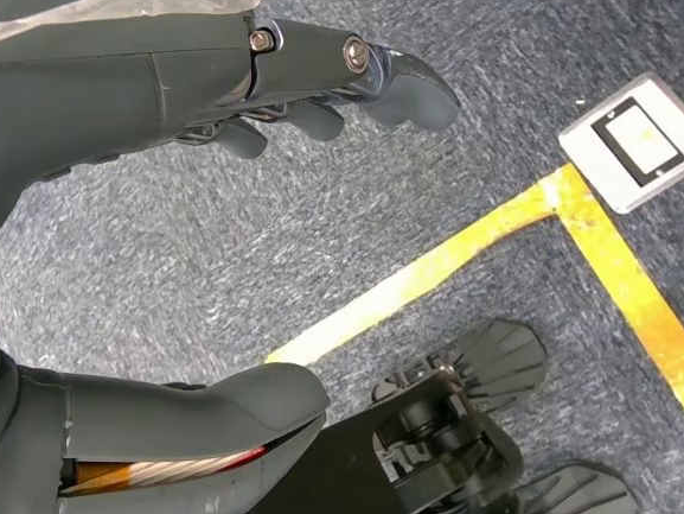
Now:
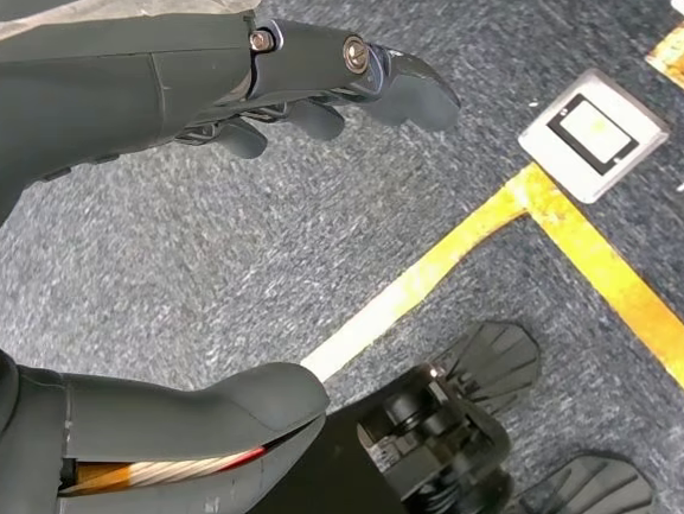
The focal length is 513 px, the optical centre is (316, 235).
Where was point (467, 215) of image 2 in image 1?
[493, 208]
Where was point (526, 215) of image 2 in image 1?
[555, 217]
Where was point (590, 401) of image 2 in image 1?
[590, 413]
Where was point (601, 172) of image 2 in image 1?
[640, 183]
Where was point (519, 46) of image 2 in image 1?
[575, 38]
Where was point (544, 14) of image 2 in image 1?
[608, 7]
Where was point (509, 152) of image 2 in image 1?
[546, 149]
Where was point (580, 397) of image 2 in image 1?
[580, 407]
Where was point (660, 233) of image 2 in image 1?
out of view
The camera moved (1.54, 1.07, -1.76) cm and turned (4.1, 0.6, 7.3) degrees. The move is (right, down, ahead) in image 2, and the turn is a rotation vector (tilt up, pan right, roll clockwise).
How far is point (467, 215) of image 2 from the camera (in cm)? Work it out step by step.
Match in image 1: (493, 208)
Lens distortion: small
Without the rotation = (493, 208) rotated by (-4.1, -0.6, -7.3) degrees = (484, 223)
Parallax in x = 484 − 467 = 17 px
Pixels from centre = 484 − 316 = 168 px
Depth = (focal length × move right − pixels from centre × move ahead) / parallax = (513 × 1.54 − 168 × (-1.76)) / 17 = (790.02 − (-295.68)) / 17 = 1085.7 / 17 = 63.9 cm
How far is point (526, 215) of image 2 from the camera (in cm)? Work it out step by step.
Match in image 1: (555, 217)
Lens distortion: small
Without the rotation = (555, 217) rotated by (-4.1, -0.6, -7.3) degrees = (546, 224)
Parallax in x = 546 − 526 = 20 px
Pixels from centre = 546 − 316 = 230 px
Depth = (focal length × move right − pixels from centre × move ahead) / parallax = (513 × 1.54 − 230 × (-1.76)) / 20 = (790.02 − (-404.8)) / 20 = 1194.82 / 20 = 59.7 cm
